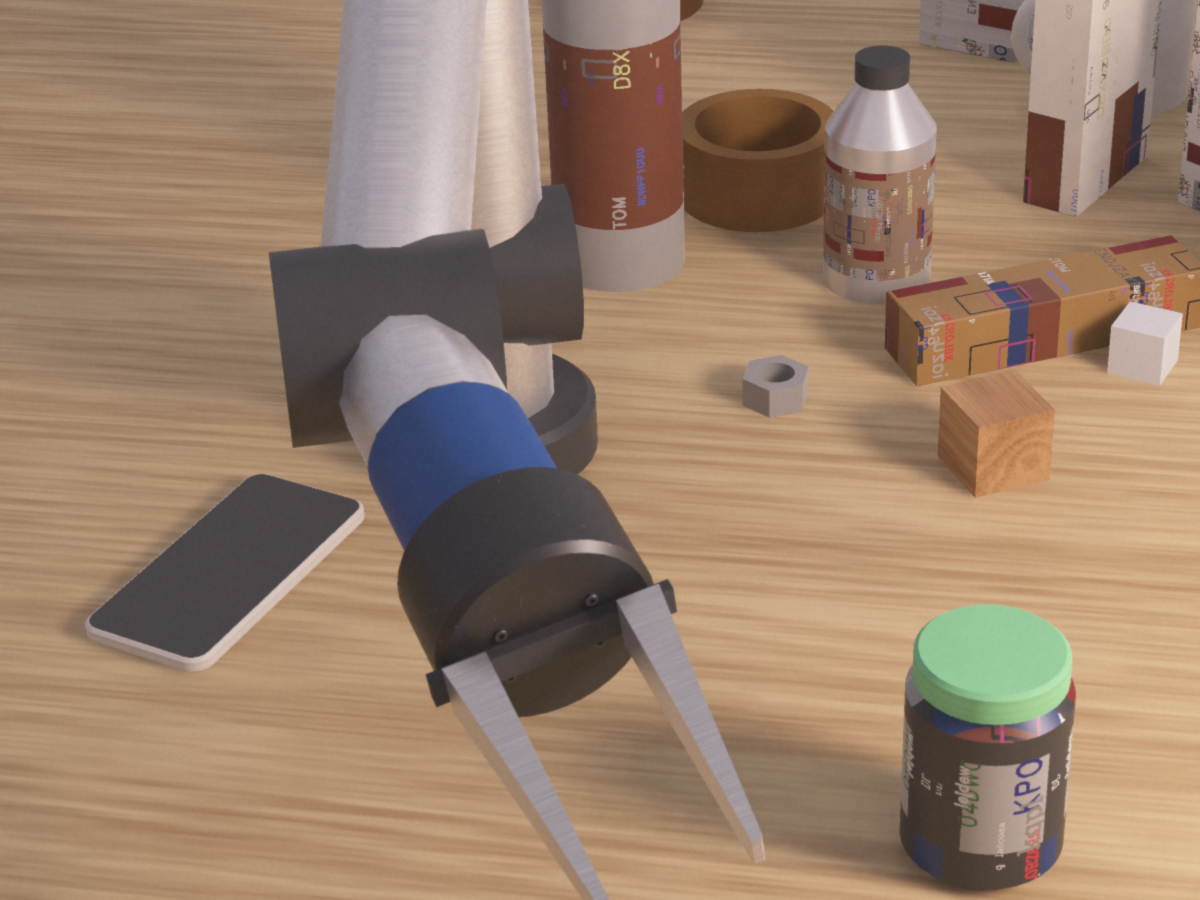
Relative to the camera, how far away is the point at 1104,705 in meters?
1.105

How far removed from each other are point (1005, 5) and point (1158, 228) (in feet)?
0.827

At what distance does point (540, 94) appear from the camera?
5.438 ft

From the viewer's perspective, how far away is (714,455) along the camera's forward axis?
1.285 metres

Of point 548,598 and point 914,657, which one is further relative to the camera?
point 914,657

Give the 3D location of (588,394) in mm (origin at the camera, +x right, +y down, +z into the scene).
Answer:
(-6, -28, 1274)

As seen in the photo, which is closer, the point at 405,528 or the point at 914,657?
the point at 405,528

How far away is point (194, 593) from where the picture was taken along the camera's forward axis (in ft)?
3.891

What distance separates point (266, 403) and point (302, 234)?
0.629 ft

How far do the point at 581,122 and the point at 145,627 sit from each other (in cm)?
39.4

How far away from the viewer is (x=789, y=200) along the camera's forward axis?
1477 mm

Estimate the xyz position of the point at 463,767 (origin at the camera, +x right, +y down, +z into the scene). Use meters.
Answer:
(-0.059, 0.138, 1.085)

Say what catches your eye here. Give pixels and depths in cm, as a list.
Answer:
- nut [775,386]: 130.7 cm
- phone [225,572]: 120.0 cm

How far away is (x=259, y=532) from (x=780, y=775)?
30.5cm

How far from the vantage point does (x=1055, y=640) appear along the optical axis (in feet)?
3.213

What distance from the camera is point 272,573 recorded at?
3.929ft

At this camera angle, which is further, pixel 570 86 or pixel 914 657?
pixel 570 86

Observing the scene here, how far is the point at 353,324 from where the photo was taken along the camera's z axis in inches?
37.66
